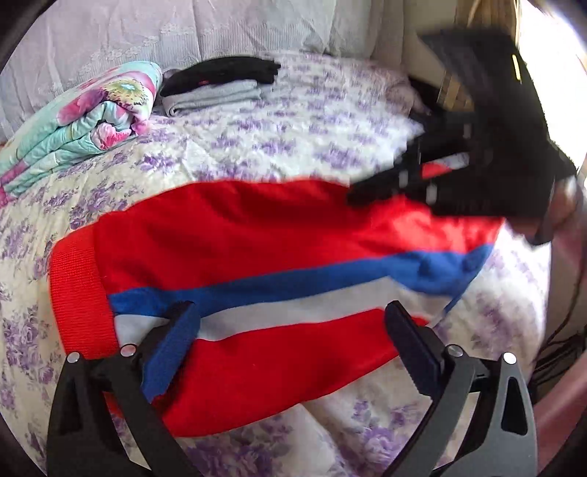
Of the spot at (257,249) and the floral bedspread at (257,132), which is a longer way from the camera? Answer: floral bedspread
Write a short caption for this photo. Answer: Robot grippers around a striped red garment on a bed
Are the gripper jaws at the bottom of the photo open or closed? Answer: The jaws are open, with a wide gap between them.
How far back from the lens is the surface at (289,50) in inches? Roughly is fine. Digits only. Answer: 22
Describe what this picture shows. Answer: A red garment with blue and white stripes lies on a purple-and-white floral bedspread, with black gripper jaws in the foreground and another blurry black gripper reaching in from the right.
